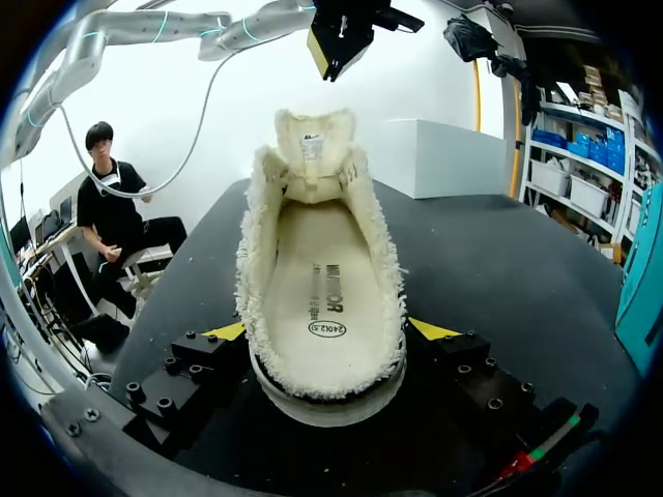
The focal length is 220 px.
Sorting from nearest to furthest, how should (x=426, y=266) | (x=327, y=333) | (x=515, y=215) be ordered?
1. (x=327, y=333)
2. (x=426, y=266)
3. (x=515, y=215)

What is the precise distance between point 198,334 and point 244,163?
149.7 centimetres

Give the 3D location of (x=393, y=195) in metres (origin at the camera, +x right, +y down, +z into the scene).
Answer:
(0.109, -0.093, 0.382)

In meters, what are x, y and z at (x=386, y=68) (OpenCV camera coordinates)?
(0.351, -1.162, 1.052)

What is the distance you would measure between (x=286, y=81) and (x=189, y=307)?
1.43 meters

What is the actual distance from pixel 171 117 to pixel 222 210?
1.32 m

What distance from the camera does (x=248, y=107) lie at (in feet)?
3.65

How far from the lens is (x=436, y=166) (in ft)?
1.12

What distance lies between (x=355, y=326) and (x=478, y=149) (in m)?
0.45

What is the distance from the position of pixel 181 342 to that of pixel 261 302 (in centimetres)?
4.1

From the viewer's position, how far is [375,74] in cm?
108.1

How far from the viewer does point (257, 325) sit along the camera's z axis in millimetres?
81

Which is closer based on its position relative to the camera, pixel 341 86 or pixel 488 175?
pixel 488 175

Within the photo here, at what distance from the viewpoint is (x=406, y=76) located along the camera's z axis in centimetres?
106.6

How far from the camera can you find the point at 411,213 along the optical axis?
0.976ft

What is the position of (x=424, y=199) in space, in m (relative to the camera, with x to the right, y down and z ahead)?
(0.161, -0.083, 0.359)

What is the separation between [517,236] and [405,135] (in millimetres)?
251

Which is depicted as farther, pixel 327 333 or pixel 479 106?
pixel 479 106

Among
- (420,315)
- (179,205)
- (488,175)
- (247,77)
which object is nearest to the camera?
(420,315)

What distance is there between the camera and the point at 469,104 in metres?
1.07

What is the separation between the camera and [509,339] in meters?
0.10

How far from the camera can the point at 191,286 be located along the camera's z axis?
169mm

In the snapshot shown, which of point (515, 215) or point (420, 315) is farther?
point (515, 215)
